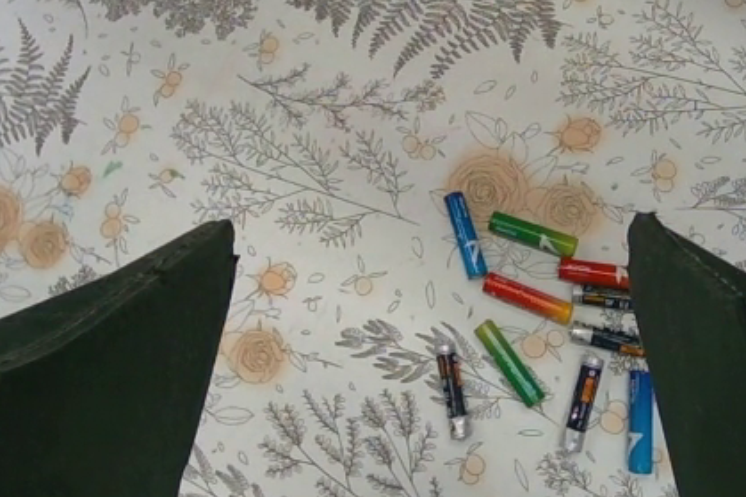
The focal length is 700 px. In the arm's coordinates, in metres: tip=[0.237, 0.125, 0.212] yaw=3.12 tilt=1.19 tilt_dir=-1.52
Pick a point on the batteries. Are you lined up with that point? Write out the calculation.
Batteries: pixel (526, 296)
Where the gripper would land if lowered straight down: (515, 311)
Error right in the image ≈ 0.006 m
Error up in the image ≈ 0.006 m
Image right, in the arm's axes = (cos(yaw), sin(yaw)) = (cos(3.12), sin(3.12)) = (-1.000, 0.022)
Image up, in the arm's axes = (-sin(yaw), cos(yaw)) = (-0.022, -1.000)
Move = error right · image right + error up · image up = 0.006 · (-1.000, 0.022) + 0.006 · (-0.022, -1.000) = (-0.006, -0.006) m
New position = tip + move = (0.237, 0.125) + (-0.006, -0.006) = (0.231, 0.119) m
Distance to move = √((-0.006)² + (-0.006)²) = 0.008 m
Lined up (within 0.02 m)? 0.008 < 0.02, so yes
